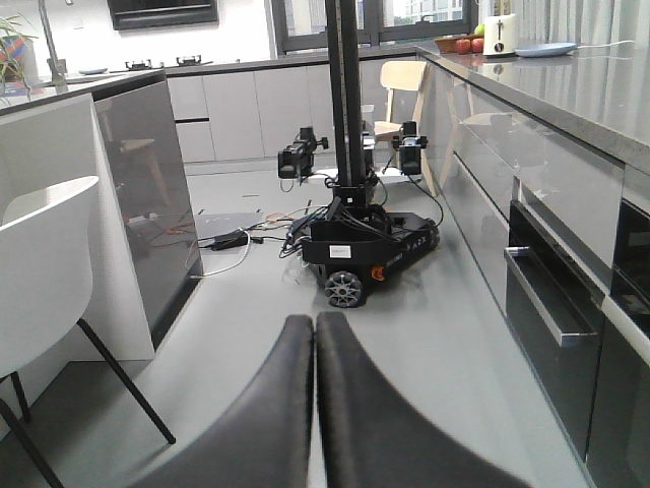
(1) Guess how far the spot at pixel [291, 296] is from the lens. Reply in plain English.
Solution: Seen from the camera, the spot at pixel [291, 296] lies at a depth of 2.10 m.
(2) Guess how far the spot at pixel [203, 325] is from the lens. Reply in plain English.
Solution: Seen from the camera, the spot at pixel [203, 325] lies at a depth of 1.96 m.
(3) Guess how far the spot at pixel [440, 294] is from the lens. Reply in plain English.
Solution: Seen from the camera, the spot at pixel [440, 294] lies at a depth of 1.99 m.
(4) Guess how far the spot at pixel [322, 280] is from the lens. Reply in plain English.
Solution: Seen from the camera, the spot at pixel [322, 280] lies at a depth of 2.18 m.
(5) Guess how far the spot at pixel [188, 467] is from the lens. Reply in plain English.
Solution: Seen from the camera, the spot at pixel [188, 467] lies at a depth of 0.06 m.
